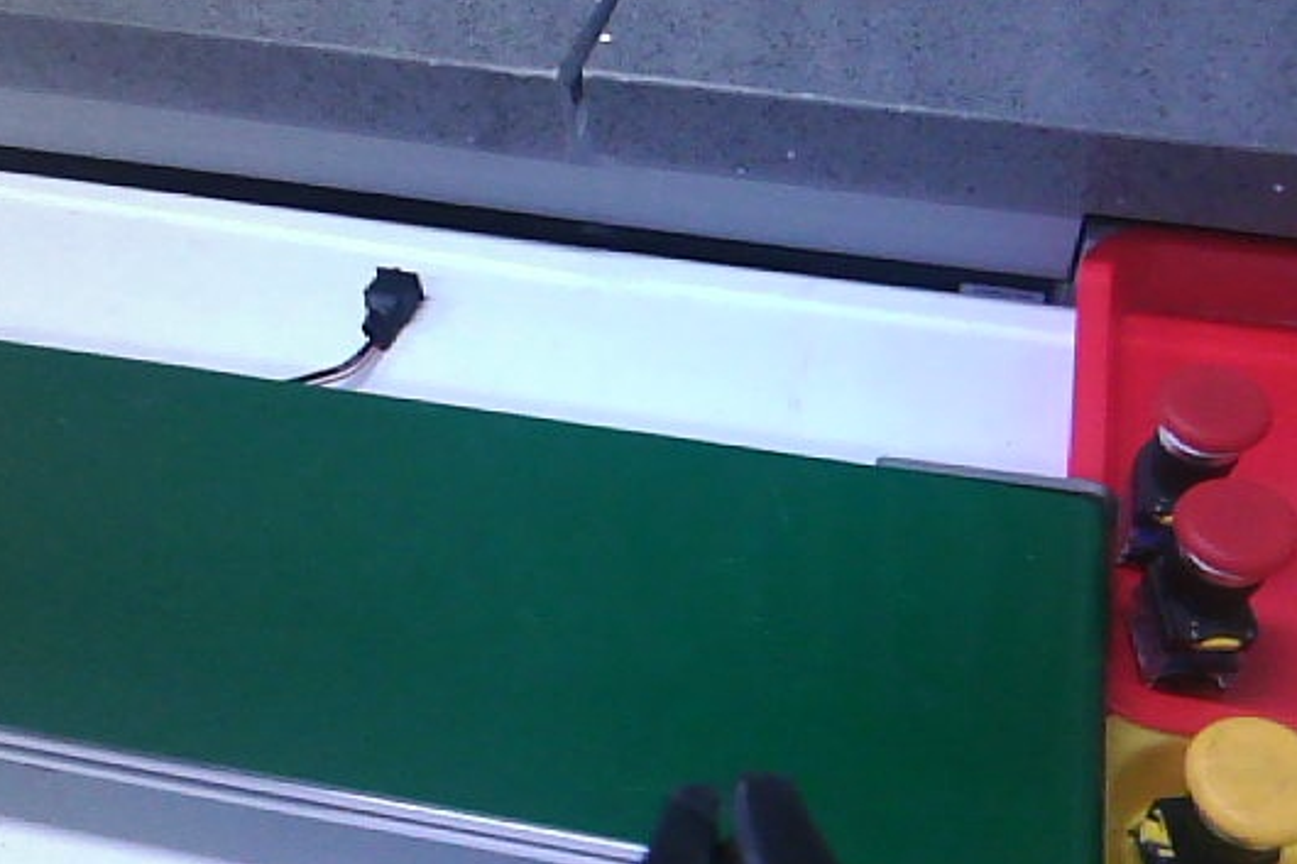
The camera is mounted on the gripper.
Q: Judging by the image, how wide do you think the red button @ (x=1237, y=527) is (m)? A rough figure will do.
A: 0.04 m
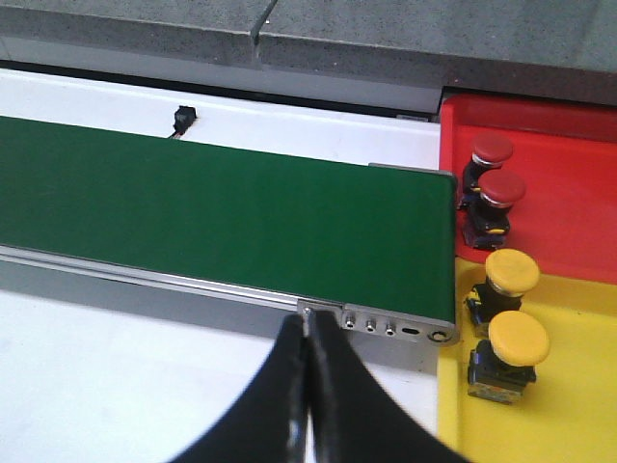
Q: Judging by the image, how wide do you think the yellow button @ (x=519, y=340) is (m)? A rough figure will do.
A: 0.04 m
